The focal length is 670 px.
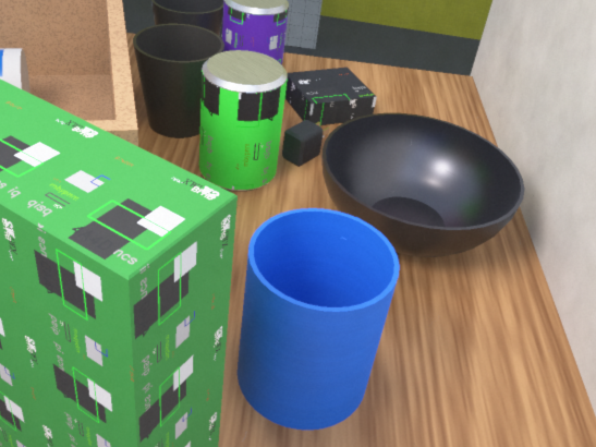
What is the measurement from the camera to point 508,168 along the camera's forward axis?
1.938ft

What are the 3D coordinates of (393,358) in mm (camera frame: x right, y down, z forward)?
(69, 97, 485)

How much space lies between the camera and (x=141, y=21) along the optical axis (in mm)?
2719

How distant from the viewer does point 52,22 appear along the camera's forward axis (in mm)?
701

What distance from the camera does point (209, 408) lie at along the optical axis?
0.33m

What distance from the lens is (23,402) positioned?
32.6 centimetres

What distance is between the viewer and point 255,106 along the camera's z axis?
55.9 cm

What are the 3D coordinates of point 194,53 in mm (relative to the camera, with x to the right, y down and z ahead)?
(-107, -176, 686)

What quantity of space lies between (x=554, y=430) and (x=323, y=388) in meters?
0.17

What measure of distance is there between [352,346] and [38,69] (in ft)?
1.73

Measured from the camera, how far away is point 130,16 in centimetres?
274.0

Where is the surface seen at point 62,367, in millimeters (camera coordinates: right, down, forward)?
(-99, 60, 281)

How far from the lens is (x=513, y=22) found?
28.74 inches

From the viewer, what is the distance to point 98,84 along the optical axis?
0.73 meters
